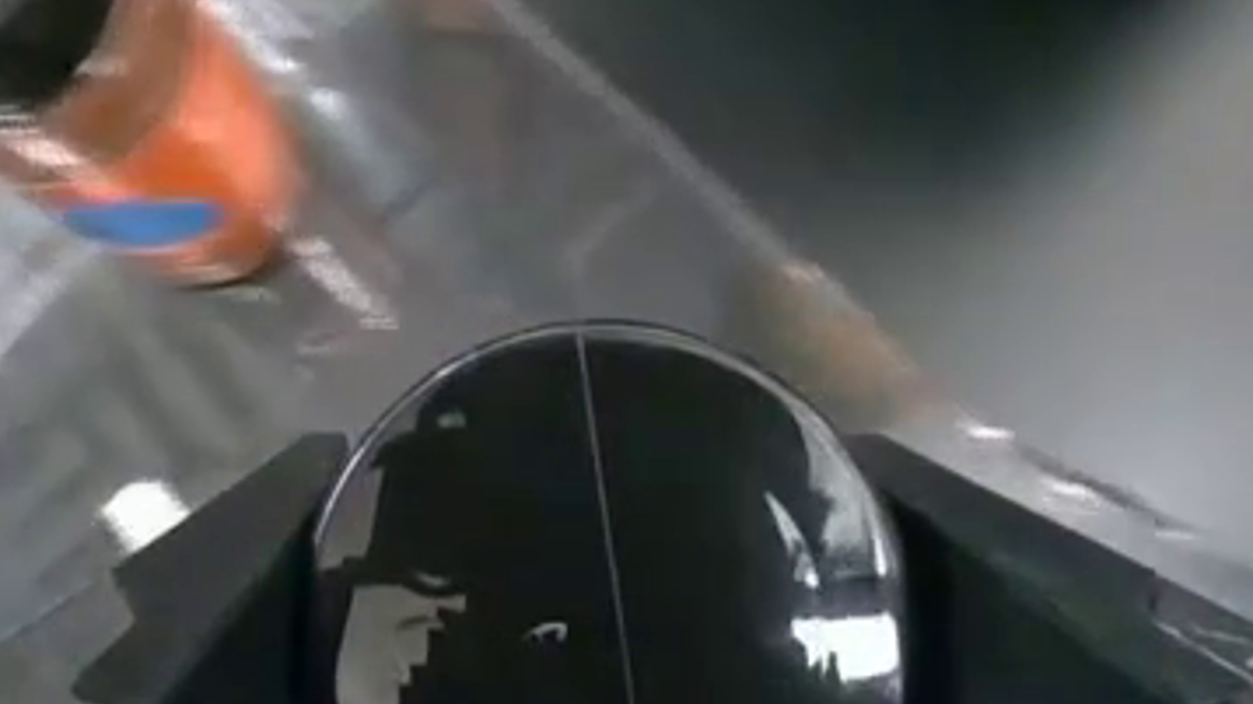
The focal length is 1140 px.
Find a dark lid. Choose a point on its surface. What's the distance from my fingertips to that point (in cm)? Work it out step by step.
Where the fingertips would meet: at (598, 482), depth ≈ 11.0 cm
Dark lid: at (603, 681), depth ≈ 8.5 cm
Ahead = object depth - fingertip depth = 8.5 - 11.0 = -2.5 cm
Right of the fingertips ≈ -0.2 cm
Down from the fingertips ≈ 1.1 cm
Straight-line distance = √(ahead² + right² + down²) = √((-2.5)² + (-0.2)² + 1.1²) = 2.7 cm
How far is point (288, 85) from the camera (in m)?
0.24
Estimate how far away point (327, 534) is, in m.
0.09
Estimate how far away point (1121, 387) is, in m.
0.21
